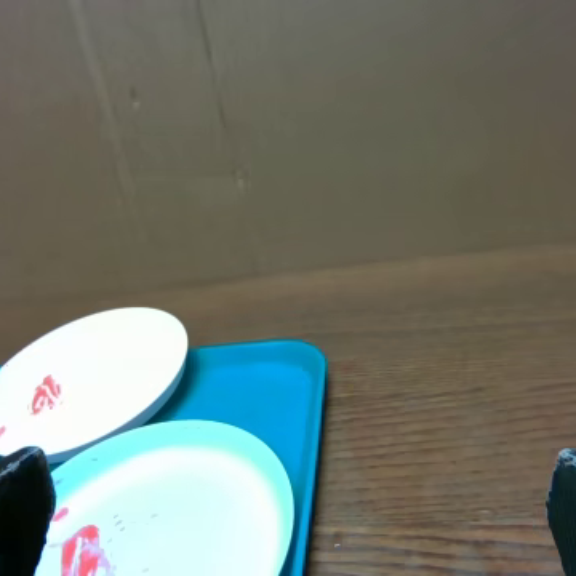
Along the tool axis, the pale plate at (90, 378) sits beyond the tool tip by 32.8 centimeters.
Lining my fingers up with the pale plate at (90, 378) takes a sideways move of 19.5 centimeters left.
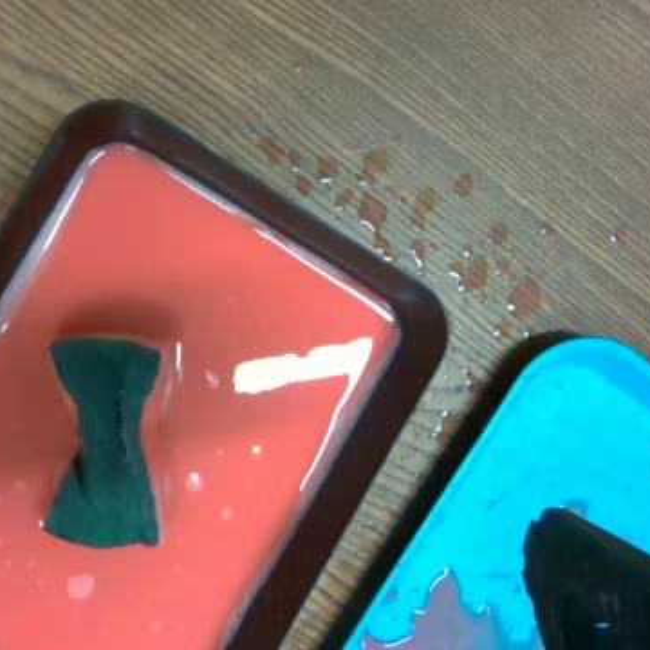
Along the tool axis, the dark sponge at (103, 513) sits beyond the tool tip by 11.7 centimeters.
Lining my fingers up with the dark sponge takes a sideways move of 5.9 centimeters left.
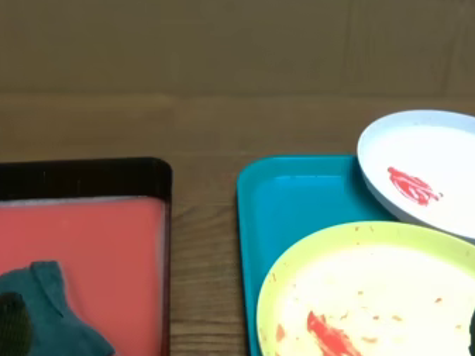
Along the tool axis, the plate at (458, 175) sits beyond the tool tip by 31.3 centimeters.
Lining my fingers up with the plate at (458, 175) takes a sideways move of 19.6 centimeters right.
